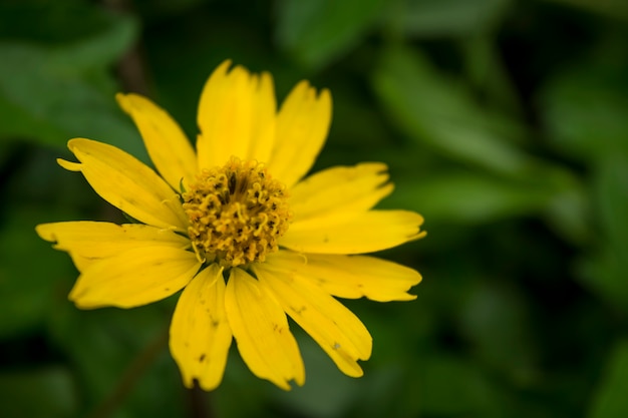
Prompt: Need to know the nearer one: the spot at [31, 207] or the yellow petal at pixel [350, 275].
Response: the yellow petal at pixel [350, 275]

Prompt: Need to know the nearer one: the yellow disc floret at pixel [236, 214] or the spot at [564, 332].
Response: the yellow disc floret at pixel [236, 214]

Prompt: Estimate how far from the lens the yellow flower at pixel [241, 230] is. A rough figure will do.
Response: 9 centimeters

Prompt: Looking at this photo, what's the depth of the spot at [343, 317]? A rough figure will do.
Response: 8 centimeters

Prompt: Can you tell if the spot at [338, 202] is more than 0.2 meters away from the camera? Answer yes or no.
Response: no

